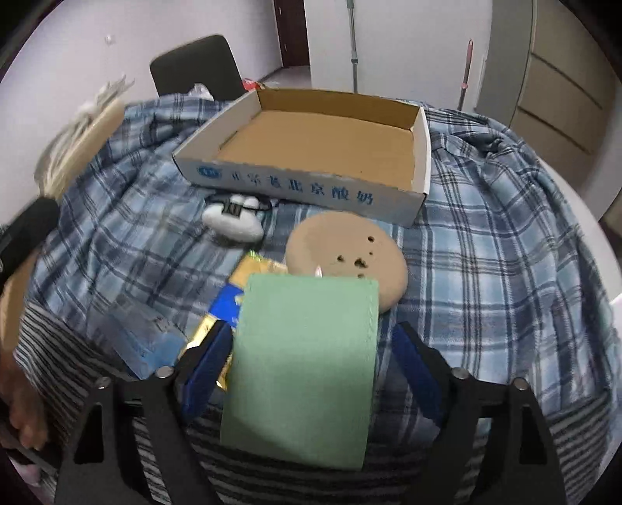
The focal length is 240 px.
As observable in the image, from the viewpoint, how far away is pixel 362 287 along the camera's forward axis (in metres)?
0.114

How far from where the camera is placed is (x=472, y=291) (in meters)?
0.150

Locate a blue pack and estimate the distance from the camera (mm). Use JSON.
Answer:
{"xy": [140, 333], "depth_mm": 121}

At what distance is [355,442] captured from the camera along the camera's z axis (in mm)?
79

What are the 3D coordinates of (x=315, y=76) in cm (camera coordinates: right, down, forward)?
(3.4, -103.8, 106.1)

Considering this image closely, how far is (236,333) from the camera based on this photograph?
108 mm

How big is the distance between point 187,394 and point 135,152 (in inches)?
14.60

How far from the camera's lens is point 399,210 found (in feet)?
0.560

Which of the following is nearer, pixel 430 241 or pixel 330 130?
pixel 430 241

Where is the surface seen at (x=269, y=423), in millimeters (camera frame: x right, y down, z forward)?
(-18, 72, 86)

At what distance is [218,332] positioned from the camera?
94 millimetres

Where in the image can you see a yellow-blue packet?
[237,295]

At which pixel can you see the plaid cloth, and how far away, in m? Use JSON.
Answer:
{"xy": [486, 241], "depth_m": 0.173}

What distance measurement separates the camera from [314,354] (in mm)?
100

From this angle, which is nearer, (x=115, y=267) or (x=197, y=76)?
(x=115, y=267)

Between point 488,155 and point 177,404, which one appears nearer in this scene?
point 177,404

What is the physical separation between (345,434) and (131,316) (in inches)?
5.92

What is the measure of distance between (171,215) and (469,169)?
334mm

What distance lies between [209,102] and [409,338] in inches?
15.52

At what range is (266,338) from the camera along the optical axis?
106mm
